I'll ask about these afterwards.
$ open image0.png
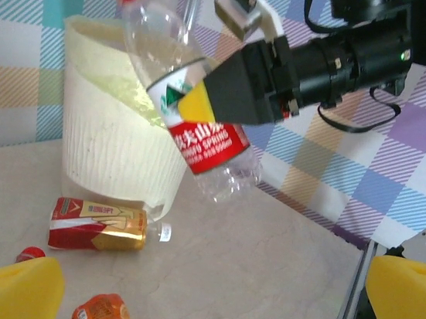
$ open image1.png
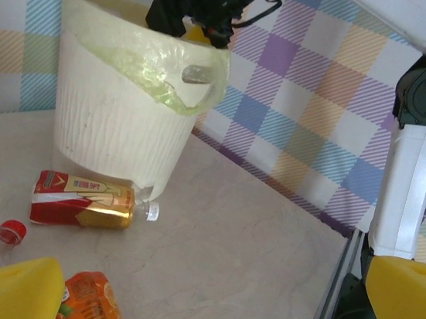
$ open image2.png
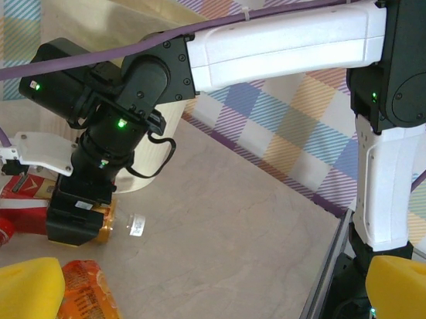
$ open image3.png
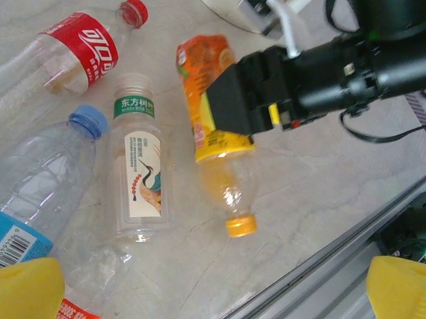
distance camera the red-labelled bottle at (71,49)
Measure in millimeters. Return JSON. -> {"result_mm": 263}
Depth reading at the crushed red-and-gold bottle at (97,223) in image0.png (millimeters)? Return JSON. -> {"result_mm": 439}
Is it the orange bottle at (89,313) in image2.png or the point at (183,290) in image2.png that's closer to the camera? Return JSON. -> {"result": "orange bottle at (89,313) in image2.png"}
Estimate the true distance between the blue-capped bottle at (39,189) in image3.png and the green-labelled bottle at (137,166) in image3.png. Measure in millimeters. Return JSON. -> {"result_mm": 74}
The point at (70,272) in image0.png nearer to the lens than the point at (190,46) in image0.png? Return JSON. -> {"result": false}
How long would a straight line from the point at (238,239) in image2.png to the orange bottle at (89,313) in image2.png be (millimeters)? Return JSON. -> {"result_mm": 301}
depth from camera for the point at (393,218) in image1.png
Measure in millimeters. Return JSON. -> {"result_mm": 414}
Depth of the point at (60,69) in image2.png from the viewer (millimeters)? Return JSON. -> {"result_mm": 257}
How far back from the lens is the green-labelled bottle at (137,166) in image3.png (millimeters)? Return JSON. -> {"result_mm": 254}
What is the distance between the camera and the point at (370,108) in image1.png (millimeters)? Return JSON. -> {"result_mm": 713}
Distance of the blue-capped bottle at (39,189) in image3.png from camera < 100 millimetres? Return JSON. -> {"result": false}
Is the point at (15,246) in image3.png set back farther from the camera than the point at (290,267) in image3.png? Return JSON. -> {"result": false}
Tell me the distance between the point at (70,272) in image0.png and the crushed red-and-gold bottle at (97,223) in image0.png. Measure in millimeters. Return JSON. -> {"result_mm": 75}
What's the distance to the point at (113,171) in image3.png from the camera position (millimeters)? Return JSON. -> {"result_mm": 255}
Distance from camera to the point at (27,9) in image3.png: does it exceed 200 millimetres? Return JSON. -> {"result": true}
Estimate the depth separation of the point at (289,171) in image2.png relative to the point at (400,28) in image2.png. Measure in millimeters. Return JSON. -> {"result_mm": 582}
